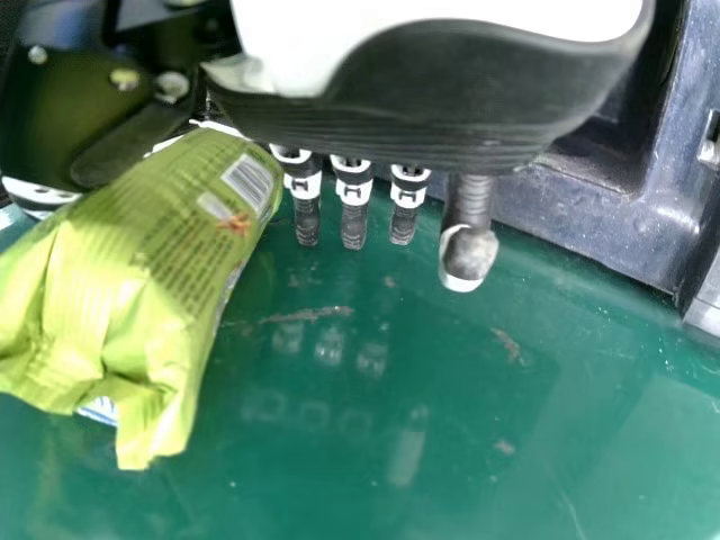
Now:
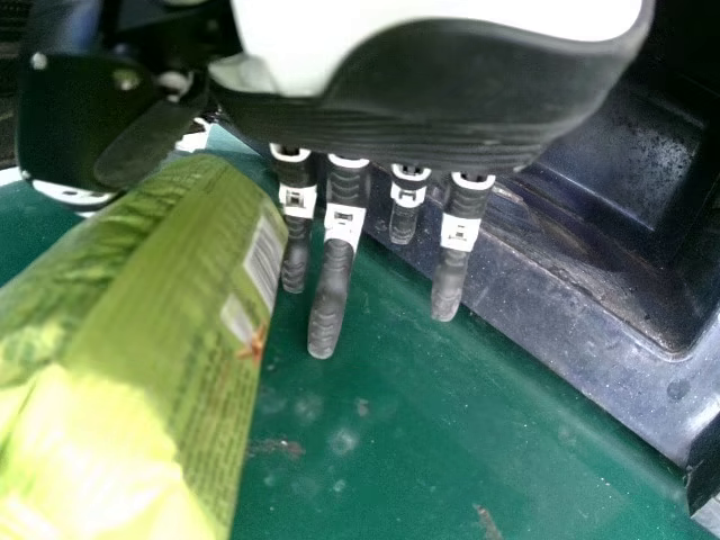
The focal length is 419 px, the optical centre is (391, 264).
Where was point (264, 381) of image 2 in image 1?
[311, 275]
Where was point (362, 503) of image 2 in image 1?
[405, 335]
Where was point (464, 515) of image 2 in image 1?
[484, 336]
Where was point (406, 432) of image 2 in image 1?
[427, 291]
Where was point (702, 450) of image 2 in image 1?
[680, 269]
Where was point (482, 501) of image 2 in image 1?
[497, 326]
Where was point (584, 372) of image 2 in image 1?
[562, 230]
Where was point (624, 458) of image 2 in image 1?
[615, 291]
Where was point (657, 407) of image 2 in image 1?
[630, 242]
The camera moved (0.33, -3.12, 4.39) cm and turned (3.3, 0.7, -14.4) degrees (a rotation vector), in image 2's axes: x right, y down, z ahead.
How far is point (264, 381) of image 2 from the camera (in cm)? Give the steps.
In image 1: (311, 275)
Lens distortion: small
With the camera's turn undone = (311, 275) rotated by (-3.3, -0.7, 14.4) degrees = (302, 278)
Disparity in y = 278 - 381 = -103 px
Pixels from centre = 278 - 264 = 14 px
Depth = (focal length · move down - pixels from centre · move ahead) / disparity = (419 · (-3.12) - 14 · 4.39) / (-103) = (-1307.28 - 61.46) / (-103) = -1368.74 / (-103) = 13.3 cm
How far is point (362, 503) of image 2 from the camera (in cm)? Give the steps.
In image 1: (405, 335)
Lens distortion: too large to triangulate
Depth by eye ≈ 10.5 cm
